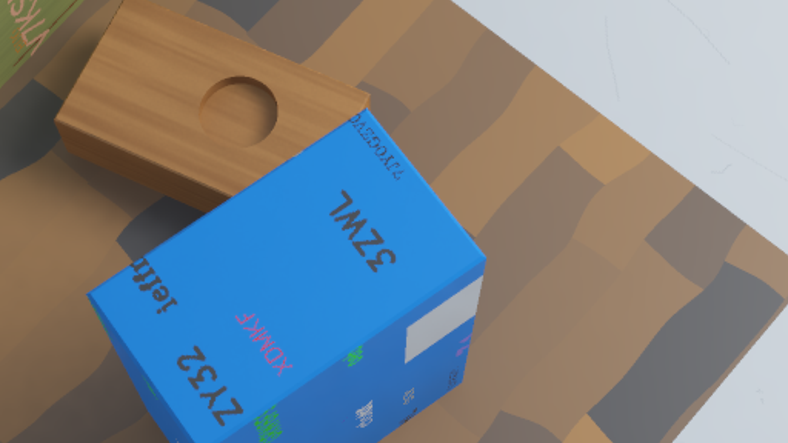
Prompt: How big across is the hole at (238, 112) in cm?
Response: 2.1 cm

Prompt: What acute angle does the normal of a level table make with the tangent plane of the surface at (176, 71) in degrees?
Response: 90°

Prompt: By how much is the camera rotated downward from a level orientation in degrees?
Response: 69°

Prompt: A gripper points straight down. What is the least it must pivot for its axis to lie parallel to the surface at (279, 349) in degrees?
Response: 90°

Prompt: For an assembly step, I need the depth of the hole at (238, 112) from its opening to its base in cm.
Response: 0.4 cm

